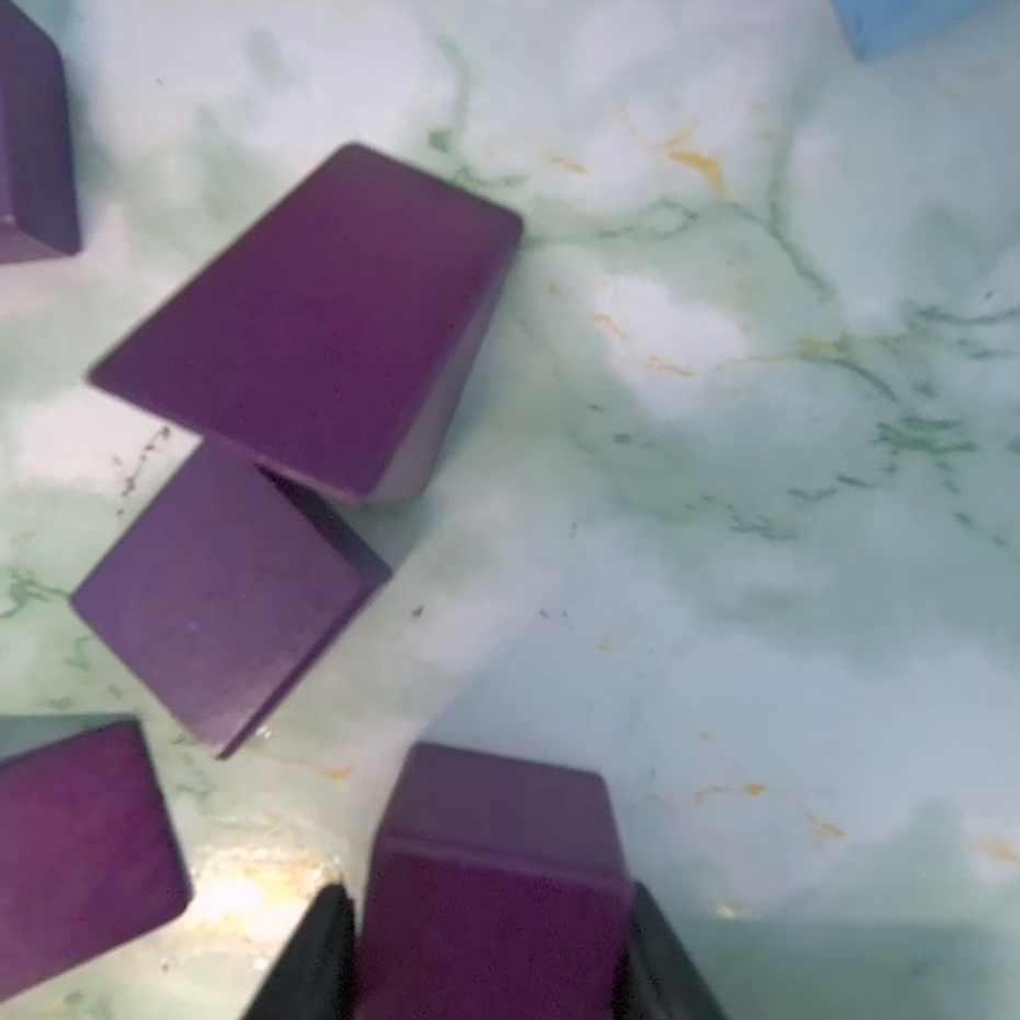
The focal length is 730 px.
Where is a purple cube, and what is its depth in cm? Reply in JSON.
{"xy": [496, 919], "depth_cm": 7.8}
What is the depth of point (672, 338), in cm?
10.9
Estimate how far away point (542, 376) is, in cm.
10.9
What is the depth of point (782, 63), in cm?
10.7
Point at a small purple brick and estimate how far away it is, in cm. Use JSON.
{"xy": [235, 578], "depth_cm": 9.8}
